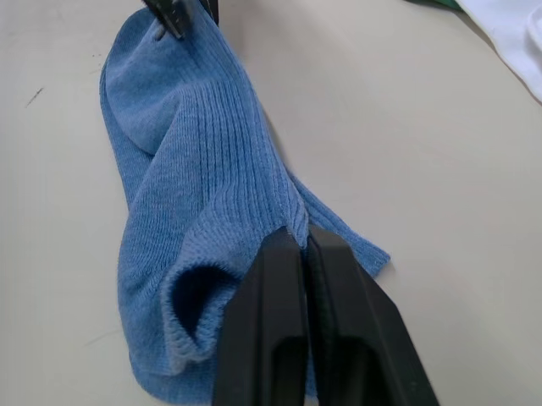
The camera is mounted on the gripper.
> the depth at the point at [251, 228]?
(A) 6.1 centimeters (B) 3.4 centimeters (C) 11.0 centimeters (D) 1.9 centimeters
C
> Could you estimate how far the point at [157, 227] is from the camera?
(A) 12.5 centimeters (B) 6.6 centimeters
A
> I'd like the distance from the camera to the point at [90, 23].
(A) 23.5 centimeters (B) 38.7 centimeters
A
> Which is the far one, the point at [299, 69] or the point at [170, 122]?
(A) the point at [170, 122] (B) the point at [299, 69]
B
